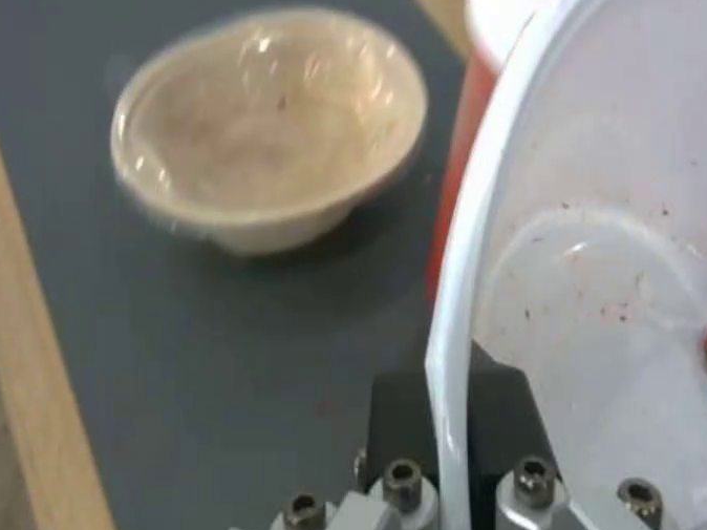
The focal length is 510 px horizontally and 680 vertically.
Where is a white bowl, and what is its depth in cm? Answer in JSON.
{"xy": [271, 121], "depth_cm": 39.3}
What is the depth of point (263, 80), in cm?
38.7
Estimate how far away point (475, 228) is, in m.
0.111
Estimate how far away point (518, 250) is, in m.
0.174
